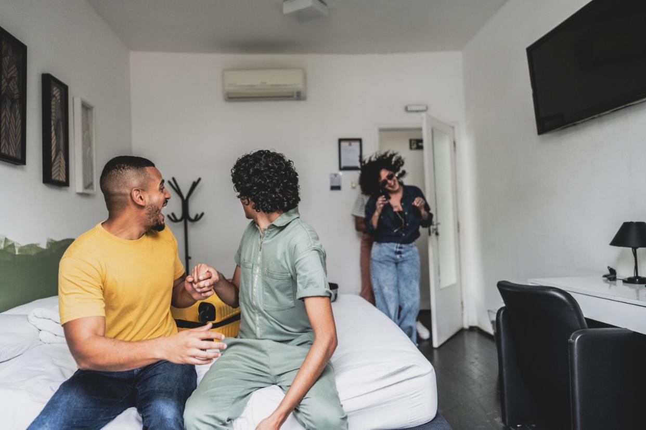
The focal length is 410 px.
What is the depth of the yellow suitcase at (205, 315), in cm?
192.5
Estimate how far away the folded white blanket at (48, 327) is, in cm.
180.7
